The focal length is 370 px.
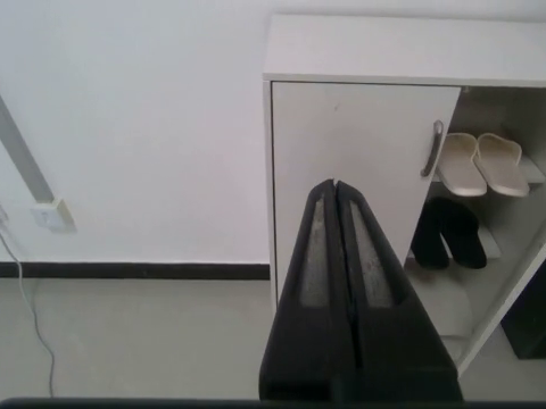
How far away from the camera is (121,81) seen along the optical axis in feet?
2.62

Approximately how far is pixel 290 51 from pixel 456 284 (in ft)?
2.67

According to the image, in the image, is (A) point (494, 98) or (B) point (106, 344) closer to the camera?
(A) point (494, 98)

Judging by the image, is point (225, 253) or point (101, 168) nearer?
point (101, 168)

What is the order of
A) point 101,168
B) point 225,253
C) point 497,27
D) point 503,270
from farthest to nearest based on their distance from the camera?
point 225,253 > point 101,168 > point 503,270 > point 497,27

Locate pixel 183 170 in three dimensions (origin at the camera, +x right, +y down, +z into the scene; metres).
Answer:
(-0.216, -0.082, 0.937)

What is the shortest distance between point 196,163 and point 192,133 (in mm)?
80

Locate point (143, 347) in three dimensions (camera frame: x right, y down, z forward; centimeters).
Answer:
(-35.5, 39.4, 105.8)

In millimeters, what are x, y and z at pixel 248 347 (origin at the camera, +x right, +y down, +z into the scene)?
(-67, 398, 1046)

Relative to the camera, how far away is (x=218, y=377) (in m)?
0.99

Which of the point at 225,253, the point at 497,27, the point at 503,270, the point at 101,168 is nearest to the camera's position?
the point at 497,27

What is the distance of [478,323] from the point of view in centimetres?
88.9

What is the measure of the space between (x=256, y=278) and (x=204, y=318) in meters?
0.20

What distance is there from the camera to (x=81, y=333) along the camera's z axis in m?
1.09

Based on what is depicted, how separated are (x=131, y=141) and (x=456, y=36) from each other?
0.71m

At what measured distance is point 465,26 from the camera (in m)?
0.65

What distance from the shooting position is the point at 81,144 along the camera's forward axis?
2.955ft

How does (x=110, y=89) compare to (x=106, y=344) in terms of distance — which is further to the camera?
(x=106, y=344)

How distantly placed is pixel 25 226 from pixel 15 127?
0.33 meters

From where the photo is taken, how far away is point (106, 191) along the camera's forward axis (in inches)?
39.04

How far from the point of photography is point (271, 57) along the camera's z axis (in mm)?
500

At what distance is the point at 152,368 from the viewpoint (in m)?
1.01

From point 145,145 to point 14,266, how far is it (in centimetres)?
65.5
